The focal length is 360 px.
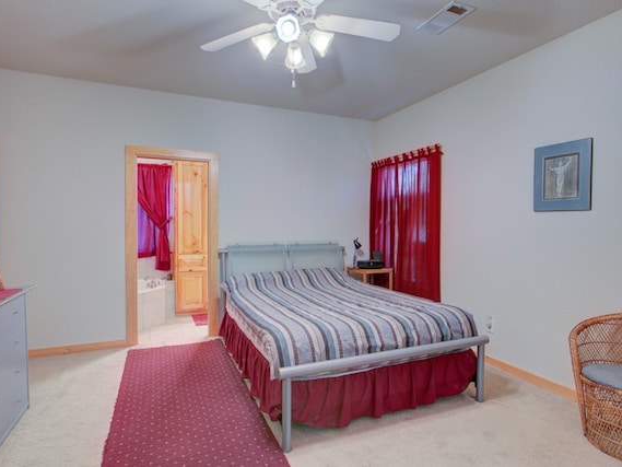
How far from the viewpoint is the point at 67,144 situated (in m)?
3.53

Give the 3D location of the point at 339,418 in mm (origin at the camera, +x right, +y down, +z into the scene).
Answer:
(176, 1149, 2247)

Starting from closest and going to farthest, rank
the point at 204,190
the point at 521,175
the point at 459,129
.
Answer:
the point at 521,175, the point at 459,129, the point at 204,190

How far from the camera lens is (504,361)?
3.20 metres

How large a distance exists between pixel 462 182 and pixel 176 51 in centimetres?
288

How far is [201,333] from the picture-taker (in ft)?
14.0

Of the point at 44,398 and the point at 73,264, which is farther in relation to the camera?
the point at 73,264

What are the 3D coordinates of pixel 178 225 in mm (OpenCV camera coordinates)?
(-1874, -108, 5095)

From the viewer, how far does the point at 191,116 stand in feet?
13.1

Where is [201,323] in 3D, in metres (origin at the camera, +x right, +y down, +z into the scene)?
(-1.43, 1.17, 4.70)

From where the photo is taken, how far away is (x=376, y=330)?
93.3 inches

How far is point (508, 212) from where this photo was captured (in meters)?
3.17

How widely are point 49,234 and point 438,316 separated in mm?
3616

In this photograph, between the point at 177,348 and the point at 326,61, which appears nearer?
the point at 326,61

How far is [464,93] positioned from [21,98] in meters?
4.25

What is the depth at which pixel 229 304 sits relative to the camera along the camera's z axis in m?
3.58

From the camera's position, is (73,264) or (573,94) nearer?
(573,94)

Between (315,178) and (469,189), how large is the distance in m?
1.87

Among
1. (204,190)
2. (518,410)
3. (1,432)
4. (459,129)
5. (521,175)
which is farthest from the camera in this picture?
(204,190)

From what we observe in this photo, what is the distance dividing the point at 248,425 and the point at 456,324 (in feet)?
5.15

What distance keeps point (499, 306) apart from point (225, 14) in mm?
3216

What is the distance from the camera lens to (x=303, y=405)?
2.15 metres

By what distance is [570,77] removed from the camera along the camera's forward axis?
2699mm
